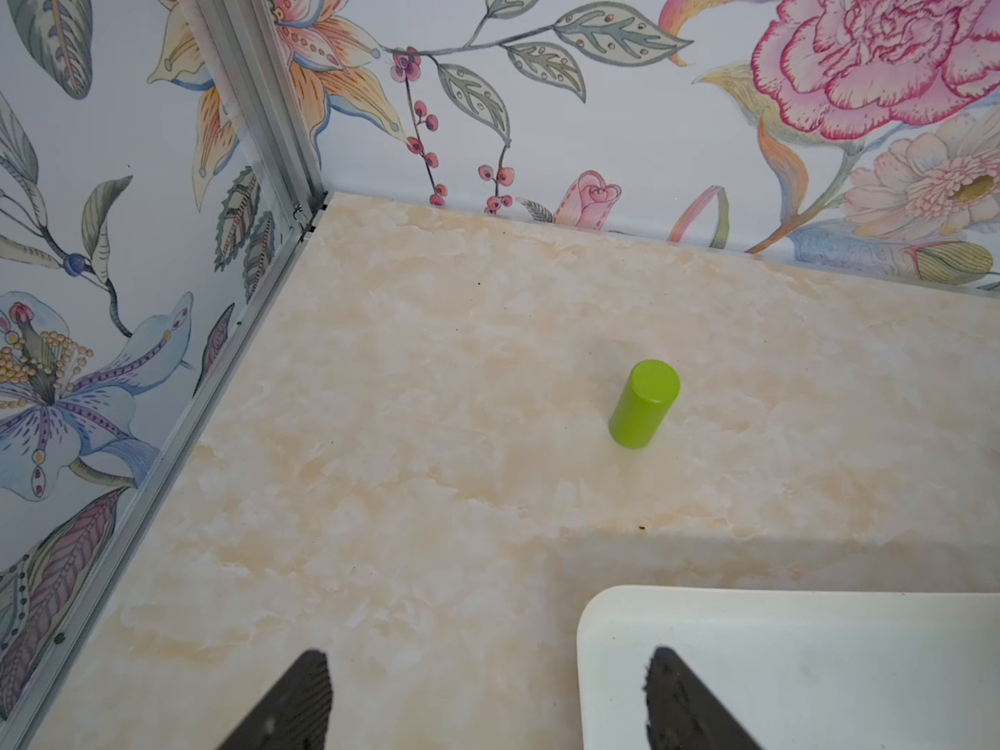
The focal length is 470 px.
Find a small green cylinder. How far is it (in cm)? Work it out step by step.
Position in the image: (653, 380)
Endpoints: (623, 446), (664, 363)
Span in pixels = sqrt((664 - 623)^2 + (446 - 363)^2) = 93 px
Real span ≈ 6.0 cm
Distance = focal length * real span / span in pixels = 470 * 6.0 / 93 = 30.3 cm
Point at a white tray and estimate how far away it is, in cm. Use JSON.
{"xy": [896, 696], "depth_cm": 24.9}
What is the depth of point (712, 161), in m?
0.379
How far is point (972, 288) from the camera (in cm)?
41.9
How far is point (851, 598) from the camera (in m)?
0.247
